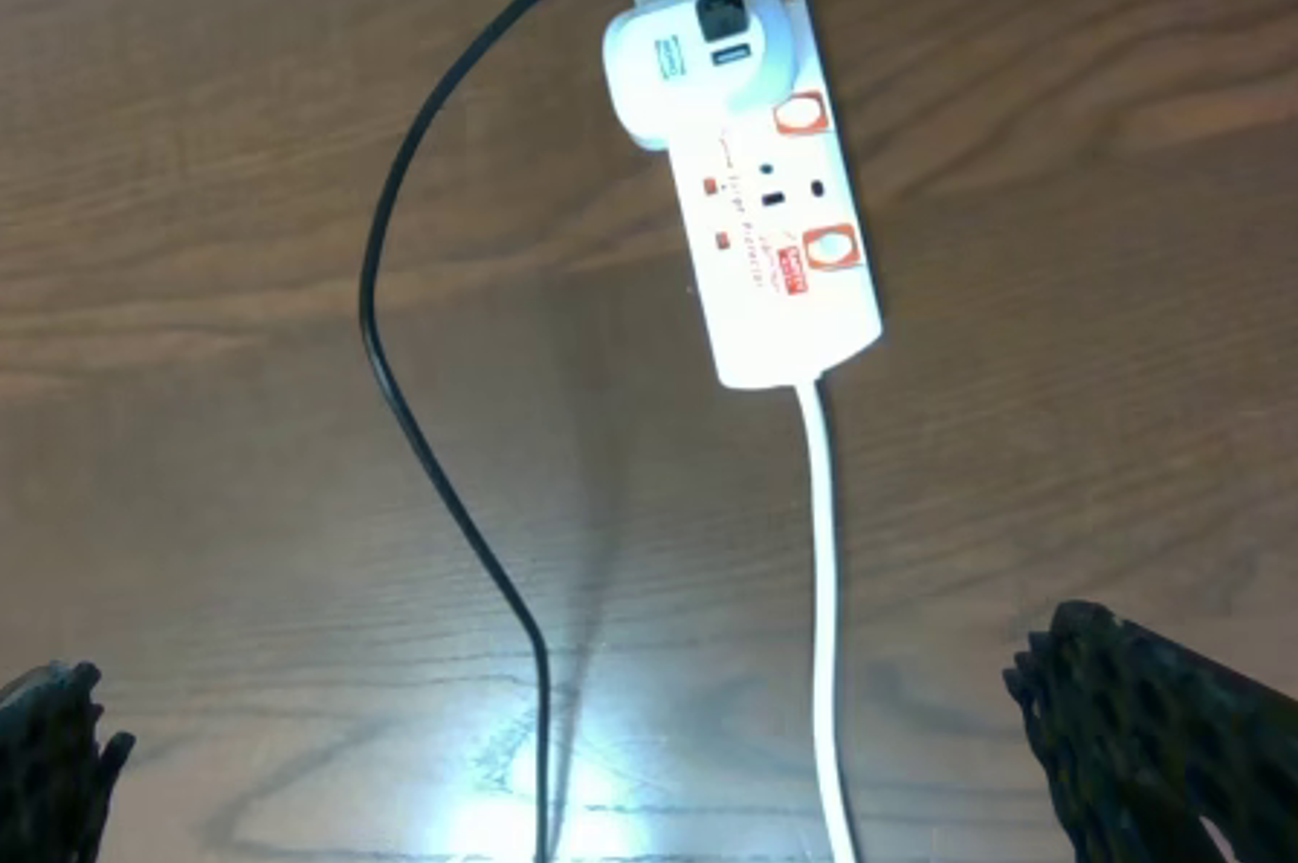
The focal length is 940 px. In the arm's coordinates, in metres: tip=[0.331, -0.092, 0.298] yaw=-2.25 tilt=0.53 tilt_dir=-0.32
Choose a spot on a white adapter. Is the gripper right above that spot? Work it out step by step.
White adapter: at (714, 70)
Spot straight below the gripper: (680, 498)
Error right in the image ≈ 0.016 m
Error up in the image ≈ 0.160 m
Image right, in the arm's axes = (cos(yaw), sin(yaw)) = (cos(-2.25), sin(-2.25)) = (-0.628, -0.778)
Image up, in the arm's axes = (-sin(yaw), cos(yaw)) = (0.778, -0.628)
Move = error right × image right + error up × image up = 0.016 × (-0.628, -0.778) + 0.160 × (0.778, -0.628) = (0.114, -0.113) m
Goal = tip + move = (0.331, -0.092) + (0.114, -0.113) = (0.445, -0.205) m
Length of the move = √(0.114² + (-0.113)²) = 0.161 m
Lined up (within 0.02 m)? 0.161 ≥ 0.02, so no
